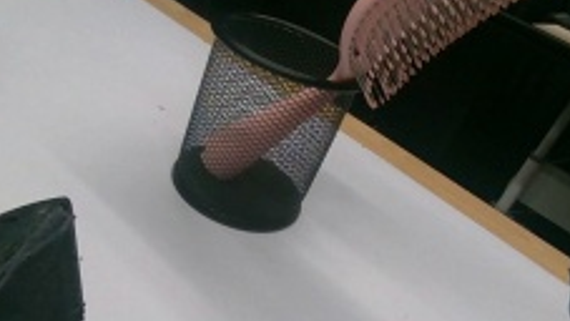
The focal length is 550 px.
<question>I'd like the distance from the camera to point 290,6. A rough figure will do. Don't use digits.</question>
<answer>one hundred fifty-six centimetres</answer>
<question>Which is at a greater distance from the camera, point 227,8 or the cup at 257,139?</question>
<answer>point 227,8</answer>
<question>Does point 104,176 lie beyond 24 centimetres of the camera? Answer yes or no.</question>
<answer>yes</answer>
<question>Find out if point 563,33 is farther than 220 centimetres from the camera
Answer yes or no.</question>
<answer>no</answer>
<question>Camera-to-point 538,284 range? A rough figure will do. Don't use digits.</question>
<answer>thirty-eight centimetres</answer>
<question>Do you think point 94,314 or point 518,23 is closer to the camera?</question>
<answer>point 94,314</answer>
